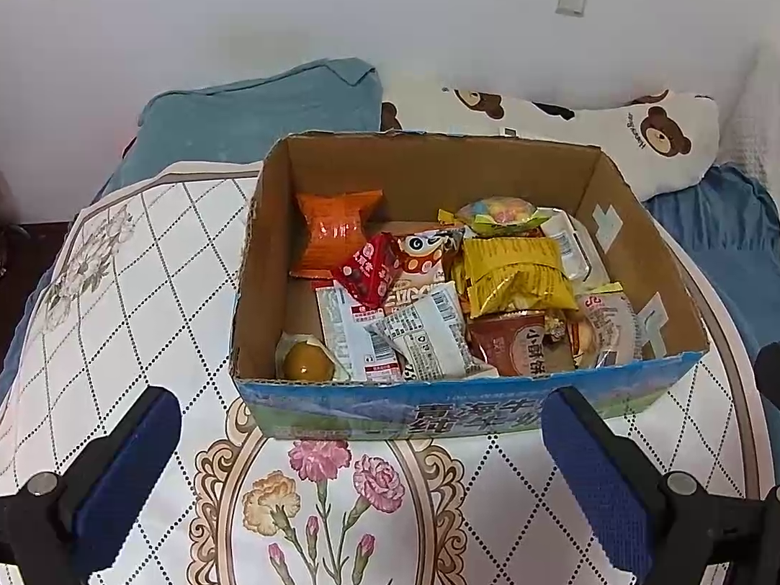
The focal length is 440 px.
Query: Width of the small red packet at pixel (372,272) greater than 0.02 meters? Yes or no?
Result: Yes
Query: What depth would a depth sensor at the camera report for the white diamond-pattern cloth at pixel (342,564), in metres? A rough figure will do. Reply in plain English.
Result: The white diamond-pattern cloth at pixel (342,564) has a depth from the camera of 0.25 meters.
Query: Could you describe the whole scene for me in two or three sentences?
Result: An open cardboard box holding assorted colourful packets rests on a white tablecloth with a diamond pattern and printed flowers. Behind it are a blue-green cushion and a cream one printed with brown bears, against a pale wall. Two dark gripper fingers with blue pads show at the bottom left and right.
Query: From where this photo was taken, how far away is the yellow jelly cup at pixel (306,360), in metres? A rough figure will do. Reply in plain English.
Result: The camera is separated from the yellow jelly cup at pixel (306,360) by 0.30 meters.
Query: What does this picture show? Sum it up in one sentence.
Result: An open cardboard box of wrapped snacks sits on a patterned tablecloth, with two gripper fingers reaching in from the lower corners.
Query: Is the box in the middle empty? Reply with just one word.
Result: No
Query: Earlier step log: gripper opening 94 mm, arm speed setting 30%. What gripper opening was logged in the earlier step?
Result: 94 mm
